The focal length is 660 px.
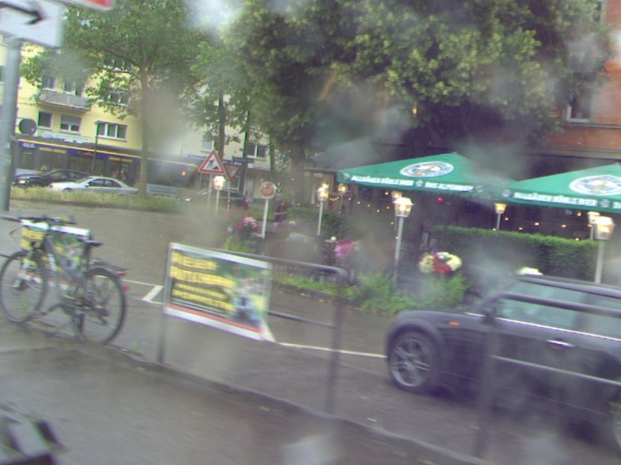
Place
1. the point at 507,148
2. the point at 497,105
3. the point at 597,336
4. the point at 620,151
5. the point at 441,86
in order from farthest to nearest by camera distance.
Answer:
the point at 507,148, the point at 620,151, the point at 497,105, the point at 441,86, the point at 597,336

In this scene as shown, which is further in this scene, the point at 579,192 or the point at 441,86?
the point at 441,86

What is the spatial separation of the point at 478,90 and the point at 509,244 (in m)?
4.59

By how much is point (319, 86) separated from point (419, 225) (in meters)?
6.17

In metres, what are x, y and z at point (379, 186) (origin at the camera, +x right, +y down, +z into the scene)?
(1.59, -1.02, 15.10)

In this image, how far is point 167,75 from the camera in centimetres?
352

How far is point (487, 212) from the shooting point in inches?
1048

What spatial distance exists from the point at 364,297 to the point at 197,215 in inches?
1020

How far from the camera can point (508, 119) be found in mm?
18415

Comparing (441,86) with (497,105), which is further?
(497,105)

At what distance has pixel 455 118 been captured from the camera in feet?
66.0

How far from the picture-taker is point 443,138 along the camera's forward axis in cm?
2469

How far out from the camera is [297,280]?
50.4 feet

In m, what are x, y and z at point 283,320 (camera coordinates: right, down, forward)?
(-0.39, 1.37, 10.91)

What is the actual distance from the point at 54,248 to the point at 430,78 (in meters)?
11.8

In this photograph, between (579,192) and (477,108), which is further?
(477,108)

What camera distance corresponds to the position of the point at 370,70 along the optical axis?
17655 millimetres

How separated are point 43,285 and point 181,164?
44.9 metres

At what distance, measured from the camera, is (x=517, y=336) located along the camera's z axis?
19.8 ft

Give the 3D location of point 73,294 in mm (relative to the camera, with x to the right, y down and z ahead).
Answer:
(-2168, 558, 6767)

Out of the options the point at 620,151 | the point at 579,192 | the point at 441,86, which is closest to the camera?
the point at 579,192

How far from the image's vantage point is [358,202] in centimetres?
3095

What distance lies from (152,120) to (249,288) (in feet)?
7.34
